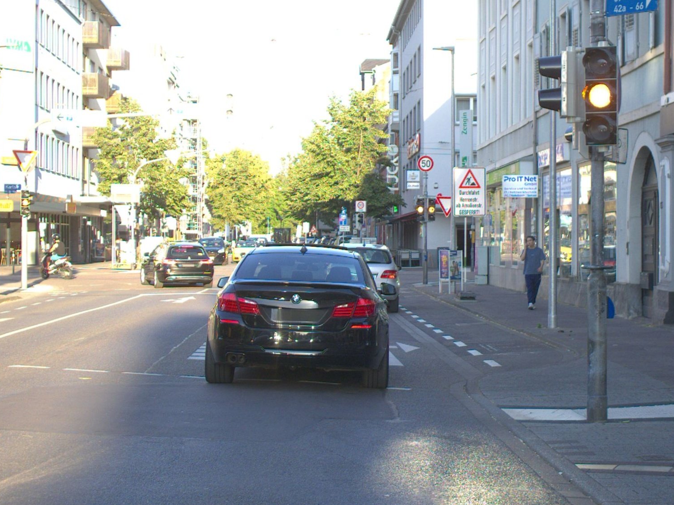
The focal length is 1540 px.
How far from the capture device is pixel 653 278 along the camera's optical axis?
30130mm

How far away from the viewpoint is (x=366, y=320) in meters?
14.8

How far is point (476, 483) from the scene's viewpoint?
9465 mm

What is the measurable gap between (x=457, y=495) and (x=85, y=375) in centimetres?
812

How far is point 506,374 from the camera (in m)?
17.5

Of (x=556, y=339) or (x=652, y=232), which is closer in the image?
(x=556, y=339)

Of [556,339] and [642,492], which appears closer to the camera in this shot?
[642,492]

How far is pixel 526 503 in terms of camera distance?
8692 mm

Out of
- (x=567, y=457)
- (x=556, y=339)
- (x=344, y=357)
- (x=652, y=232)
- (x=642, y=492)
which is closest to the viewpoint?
(x=642, y=492)

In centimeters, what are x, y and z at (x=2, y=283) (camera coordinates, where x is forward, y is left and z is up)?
(4295, 933, -87)

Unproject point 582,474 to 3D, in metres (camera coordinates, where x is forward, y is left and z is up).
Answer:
(9.99, -1.59, -1.43)

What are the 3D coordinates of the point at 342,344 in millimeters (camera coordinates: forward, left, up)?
(14598, -56, -869)

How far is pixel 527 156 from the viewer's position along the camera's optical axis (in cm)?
4615

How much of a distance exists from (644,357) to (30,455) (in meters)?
11.3

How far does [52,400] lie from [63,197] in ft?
197

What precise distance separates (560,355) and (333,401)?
6.99m

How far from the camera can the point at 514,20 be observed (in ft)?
165

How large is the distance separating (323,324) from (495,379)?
2.95 m

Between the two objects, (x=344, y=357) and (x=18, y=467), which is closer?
(x=18, y=467)

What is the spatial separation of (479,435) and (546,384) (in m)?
4.32

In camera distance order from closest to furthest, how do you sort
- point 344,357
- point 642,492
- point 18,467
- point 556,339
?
point 642,492 < point 18,467 < point 344,357 < point 556,339

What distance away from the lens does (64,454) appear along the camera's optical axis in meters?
10.5

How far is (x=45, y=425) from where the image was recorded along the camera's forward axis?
11909 millimetres
